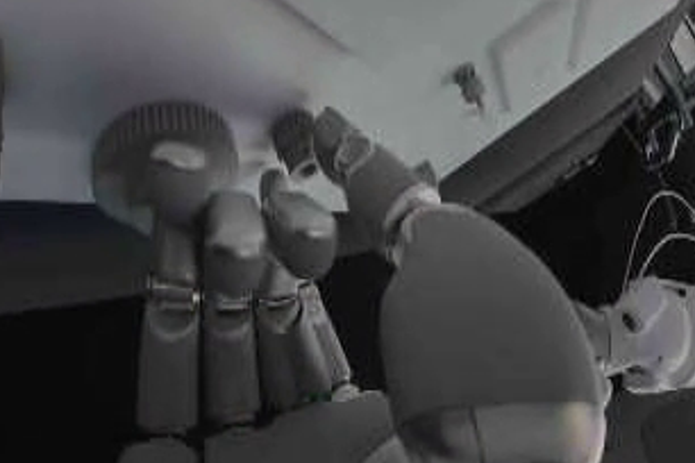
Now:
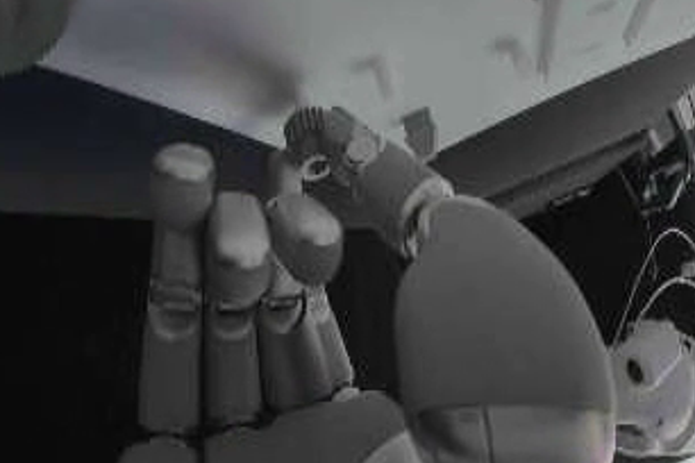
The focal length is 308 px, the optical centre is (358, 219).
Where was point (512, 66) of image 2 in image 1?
[479, 120]
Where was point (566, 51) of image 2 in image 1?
[520, 97]
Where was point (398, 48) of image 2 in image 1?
[398, 144]
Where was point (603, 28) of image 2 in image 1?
[544, 75]
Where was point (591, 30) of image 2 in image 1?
[535, 80]
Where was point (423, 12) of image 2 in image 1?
[411, 123]
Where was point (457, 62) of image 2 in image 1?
[439, 134]
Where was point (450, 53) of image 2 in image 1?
[433, 132]
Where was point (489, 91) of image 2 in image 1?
[468, 138]
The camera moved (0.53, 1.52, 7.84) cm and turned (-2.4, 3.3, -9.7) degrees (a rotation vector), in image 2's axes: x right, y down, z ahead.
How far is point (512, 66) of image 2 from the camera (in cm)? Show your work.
Match in image 1: (479, 120)
Lens distortion: too large to triangulate
Estimated depth ≈ 16.5 cm
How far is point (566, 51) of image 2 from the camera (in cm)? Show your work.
Match in image 1: (520, 97)
Lens distortion: too large to triangulate
Estimated depth ≈ 15.3 cm
